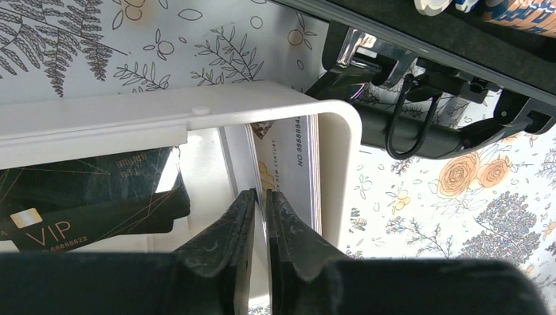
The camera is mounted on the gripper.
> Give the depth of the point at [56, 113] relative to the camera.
12.5 cm
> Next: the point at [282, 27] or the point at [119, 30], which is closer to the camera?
the point at [119, 30]
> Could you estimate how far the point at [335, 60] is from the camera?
13.8 cm
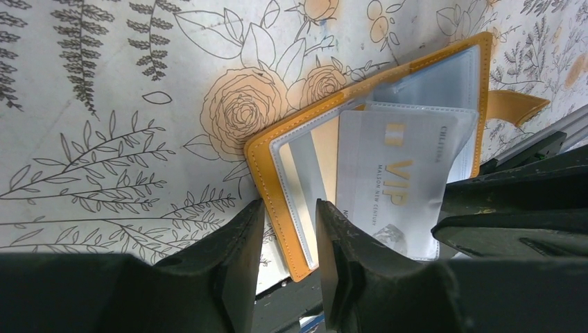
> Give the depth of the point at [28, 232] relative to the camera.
9.9 cm
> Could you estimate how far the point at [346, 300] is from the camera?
6.7 cm
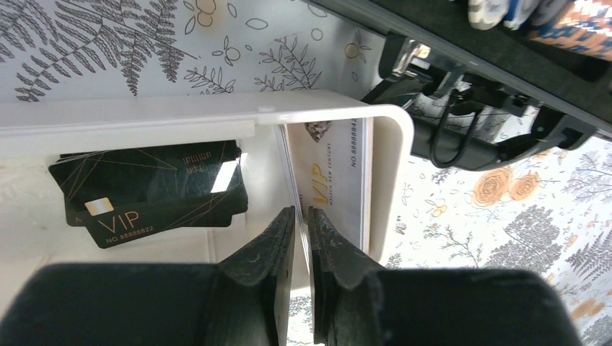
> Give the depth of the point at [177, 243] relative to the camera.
18.7 cm
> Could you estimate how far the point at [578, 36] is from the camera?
13.6 cm
